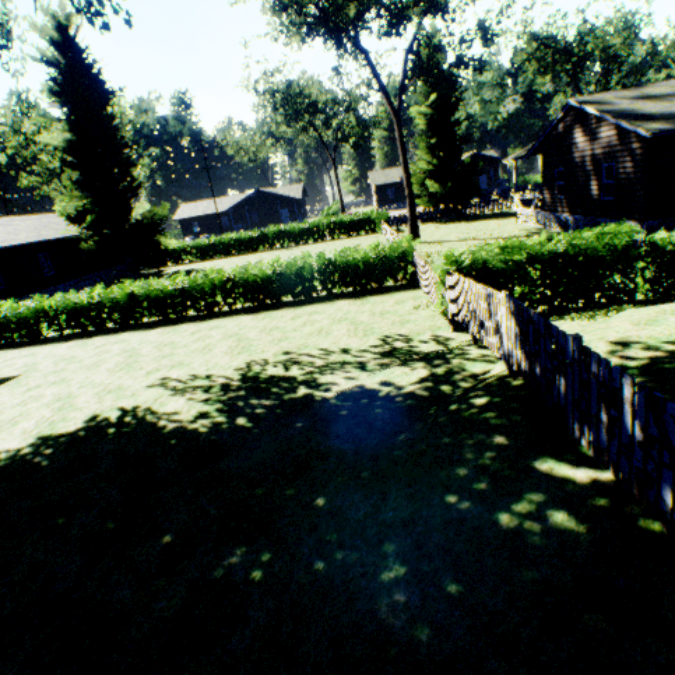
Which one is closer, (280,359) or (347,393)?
(347,393)

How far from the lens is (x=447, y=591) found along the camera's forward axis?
3835 millimetres

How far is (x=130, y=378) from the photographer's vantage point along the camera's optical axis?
1345 centimetres

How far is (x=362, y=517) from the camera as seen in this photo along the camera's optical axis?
519cm

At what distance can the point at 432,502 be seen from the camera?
4.99 metres

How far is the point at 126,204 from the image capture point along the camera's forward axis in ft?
116

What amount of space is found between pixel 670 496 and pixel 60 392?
14.6 m

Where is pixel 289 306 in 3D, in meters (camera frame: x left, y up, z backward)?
(2.05, 1.33, -19.13)

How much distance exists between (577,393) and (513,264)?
7.68 m

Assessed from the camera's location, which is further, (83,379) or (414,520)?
(83,379)

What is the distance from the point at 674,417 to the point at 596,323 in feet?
24.1

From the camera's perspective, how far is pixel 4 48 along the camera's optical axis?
15.1 metres

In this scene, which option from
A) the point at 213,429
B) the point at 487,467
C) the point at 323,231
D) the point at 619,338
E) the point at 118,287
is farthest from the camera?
the point at 323,231

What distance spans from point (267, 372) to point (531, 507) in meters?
8.53

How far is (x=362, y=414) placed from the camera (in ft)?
26.4

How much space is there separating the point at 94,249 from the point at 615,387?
123 ft

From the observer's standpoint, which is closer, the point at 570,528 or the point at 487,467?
the point at 570,528

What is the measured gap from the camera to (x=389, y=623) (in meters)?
3.70

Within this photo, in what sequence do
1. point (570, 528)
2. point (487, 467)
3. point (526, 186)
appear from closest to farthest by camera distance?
point (570, 528)
point (487, 467)
point (526, 186)

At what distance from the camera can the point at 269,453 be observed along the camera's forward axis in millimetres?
7407

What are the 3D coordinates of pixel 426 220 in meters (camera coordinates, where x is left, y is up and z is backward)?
(-8.82, 11.66, -44.34)

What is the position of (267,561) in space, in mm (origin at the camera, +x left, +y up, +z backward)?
(786, -2498, -5018)

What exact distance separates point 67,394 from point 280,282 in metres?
9.32
